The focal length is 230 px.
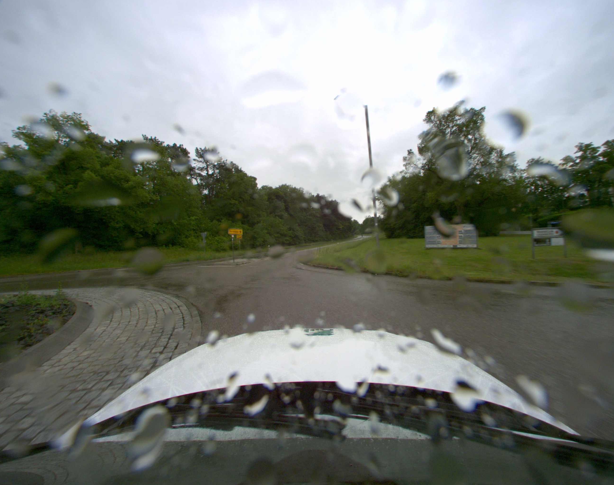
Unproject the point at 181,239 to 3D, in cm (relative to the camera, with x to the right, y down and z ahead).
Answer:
(-1692, -34, 3143)

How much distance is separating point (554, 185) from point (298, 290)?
63592 mm

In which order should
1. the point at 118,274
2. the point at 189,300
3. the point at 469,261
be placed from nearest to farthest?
the point at 189,300, the point at 469,261, the point at 118,274

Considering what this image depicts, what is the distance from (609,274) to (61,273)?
2993 cm

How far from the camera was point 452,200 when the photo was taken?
3442 centimetres

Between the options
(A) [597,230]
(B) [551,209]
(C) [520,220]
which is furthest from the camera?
(C) [520,220]

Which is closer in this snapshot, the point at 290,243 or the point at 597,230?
the point at 597,230

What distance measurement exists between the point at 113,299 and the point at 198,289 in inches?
95.0

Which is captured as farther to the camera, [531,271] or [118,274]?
[118,274]

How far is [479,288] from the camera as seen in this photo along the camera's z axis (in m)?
6.61

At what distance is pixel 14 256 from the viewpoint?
69.7ft

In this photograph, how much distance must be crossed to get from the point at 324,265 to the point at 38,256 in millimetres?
26120

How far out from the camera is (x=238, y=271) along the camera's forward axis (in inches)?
549

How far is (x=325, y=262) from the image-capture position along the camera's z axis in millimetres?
13859

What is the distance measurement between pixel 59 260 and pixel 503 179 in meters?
54.5

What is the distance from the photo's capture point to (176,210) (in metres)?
31.3

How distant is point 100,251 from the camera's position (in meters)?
26.7

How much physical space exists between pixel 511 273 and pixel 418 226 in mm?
40642

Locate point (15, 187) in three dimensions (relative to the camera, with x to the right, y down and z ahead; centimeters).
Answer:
(-2322, -435, 1888)

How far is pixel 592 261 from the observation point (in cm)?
953

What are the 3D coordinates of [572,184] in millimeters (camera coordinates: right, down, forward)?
(53612, -11546, 45361)

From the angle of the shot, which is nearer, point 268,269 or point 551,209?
point 268,269

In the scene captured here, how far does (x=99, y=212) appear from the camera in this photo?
67.9 feet
